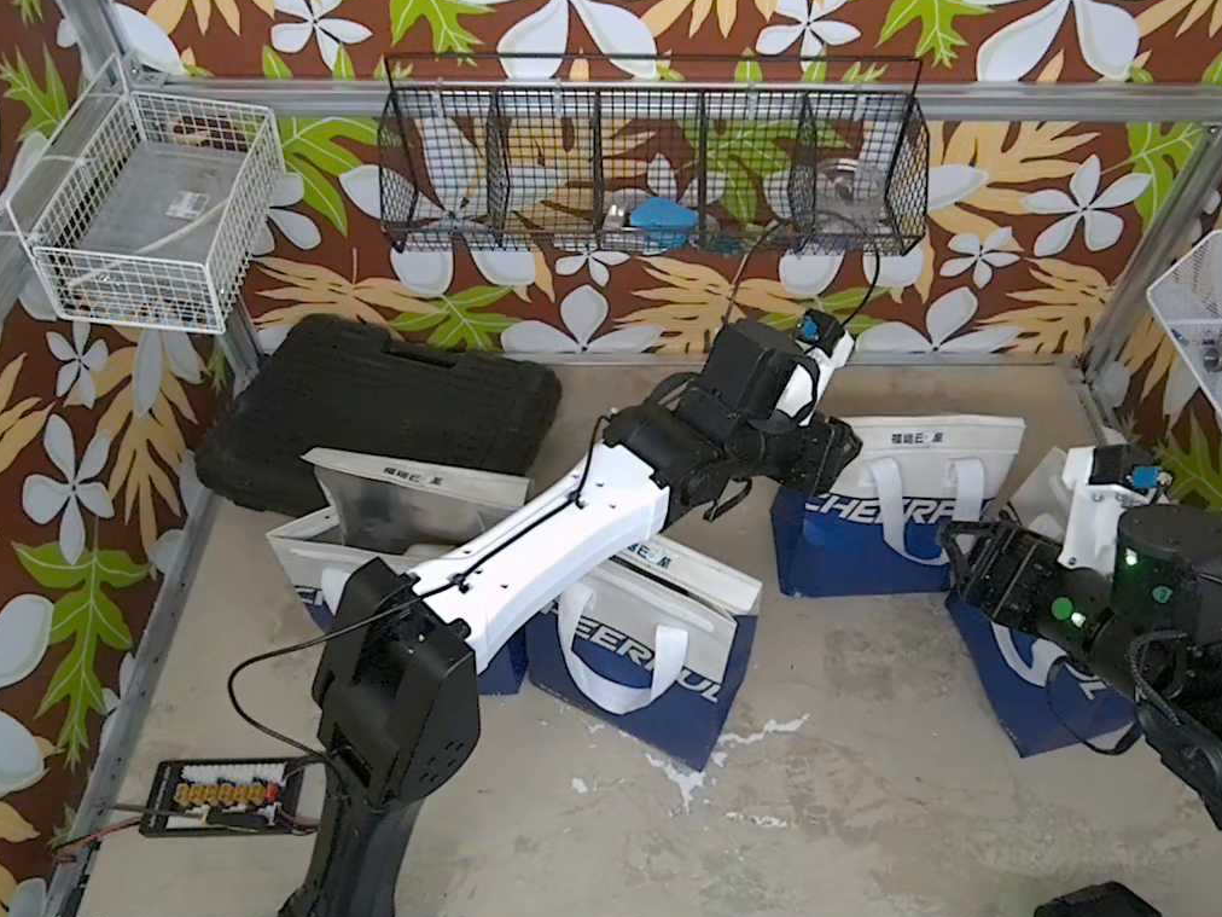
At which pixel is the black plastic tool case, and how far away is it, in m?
(330, 387), 1.122 m
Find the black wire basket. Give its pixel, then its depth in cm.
(523, 155), 99.7 cm
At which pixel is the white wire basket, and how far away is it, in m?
(146, 208), 0.864 m
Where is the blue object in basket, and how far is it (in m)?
(662, 220), 0.966 m
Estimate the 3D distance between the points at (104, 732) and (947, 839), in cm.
86.8
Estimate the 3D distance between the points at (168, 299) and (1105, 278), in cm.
111.2
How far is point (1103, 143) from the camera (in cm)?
101.1
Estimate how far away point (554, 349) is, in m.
1.28
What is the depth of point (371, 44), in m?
0.92
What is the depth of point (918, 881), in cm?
81.9
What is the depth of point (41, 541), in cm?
83.1
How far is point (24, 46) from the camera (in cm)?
80.5
